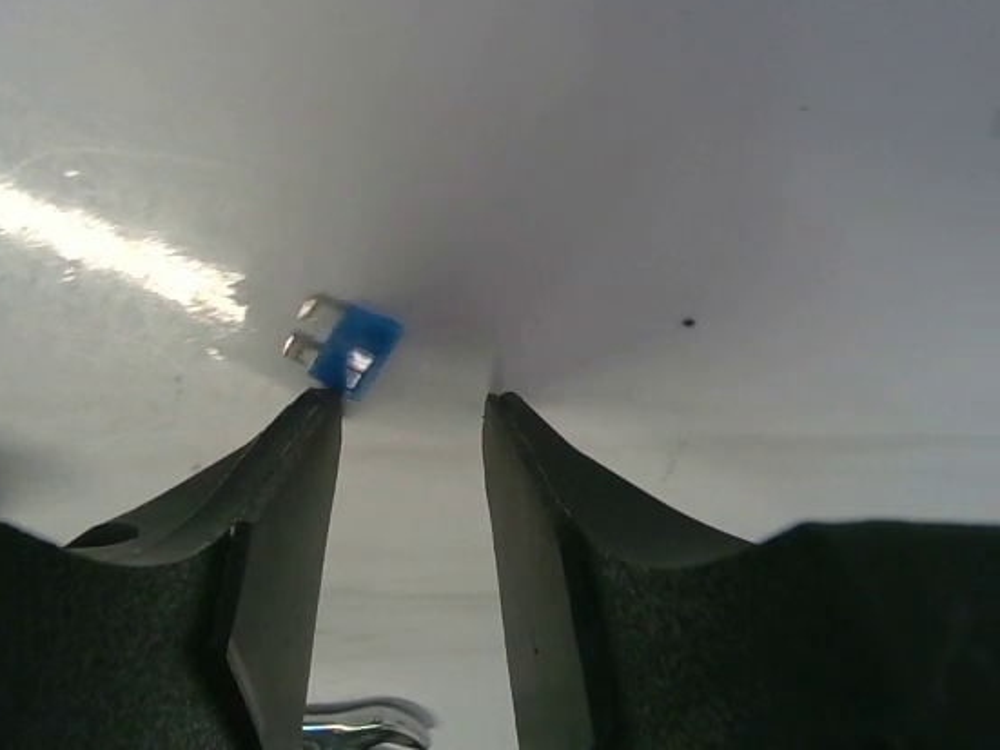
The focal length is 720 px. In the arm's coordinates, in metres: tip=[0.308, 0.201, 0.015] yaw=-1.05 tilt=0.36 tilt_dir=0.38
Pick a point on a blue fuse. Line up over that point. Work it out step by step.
Blue fuse: pixel (343, 360)
Going straight down, the gripper lands at: (397, 397)
Error right in the picture ≈ -0.011 m
Error up in the picture ≈ 0.010 m
Picture right, in the arm's axes = (cos(yaw), sin(yaw)) = (cos(-1.05), sin(-1.05)) = (0.498, -0.867)
Picture up, in the arm's axes = (-sin(yaw), cos(yaw)) = (0.867, 0.498)
Move = error right × picture right + error up × picture up = -0.011 × (0.498, -0.867) + 0.010 × (0.867, 0.498) = (0.003, 0.015) m
Target = tip + move = (0.308, 0.201) + (0.003, 0.015) = (0.311, 0.216) m
Length of the move = √(0.003² + 0.015²) = 0.015 m
Lined up before the move (within 0.02 m)? 0.015 < 0.02, so yes
